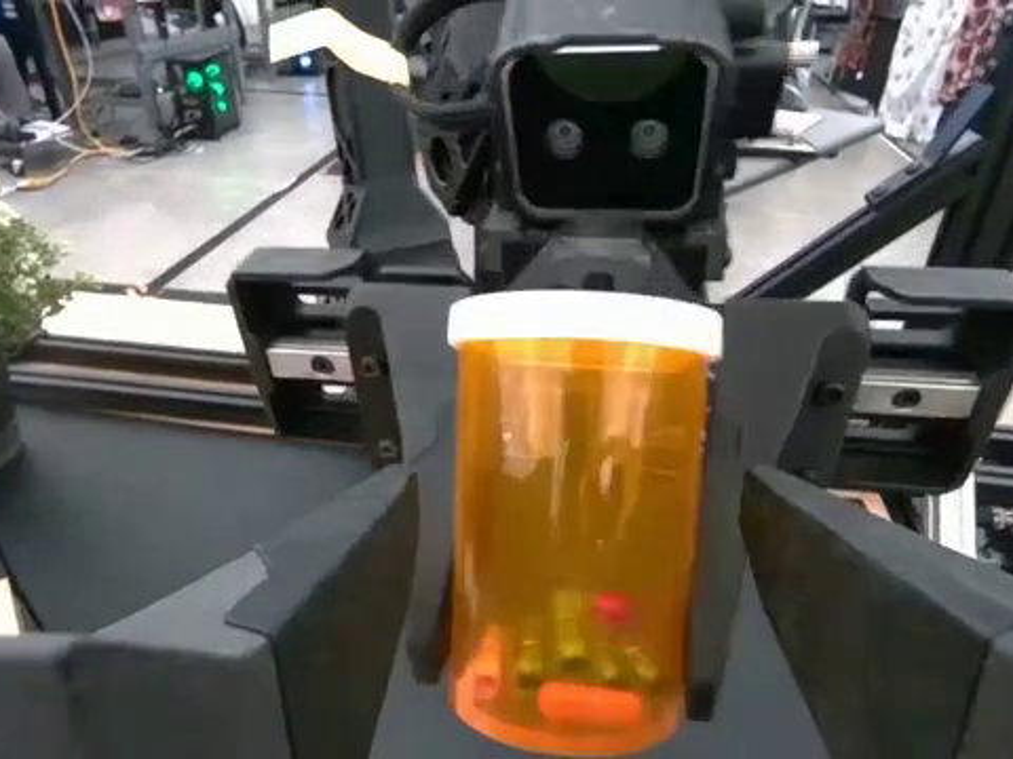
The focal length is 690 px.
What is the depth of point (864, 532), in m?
0.079
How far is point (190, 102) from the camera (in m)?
4.124
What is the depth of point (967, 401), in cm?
15.4
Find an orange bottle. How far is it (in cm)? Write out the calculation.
Position in the image: (583, 517)
Edge pixels: (454, 522), (701, 522)
Apparent size = 701 - 454 = 247 px
True size ≈ 3.7 cm
Distance = focal length · true size / apparent size = 690 · 3.7 / 247 = 10.3 cm
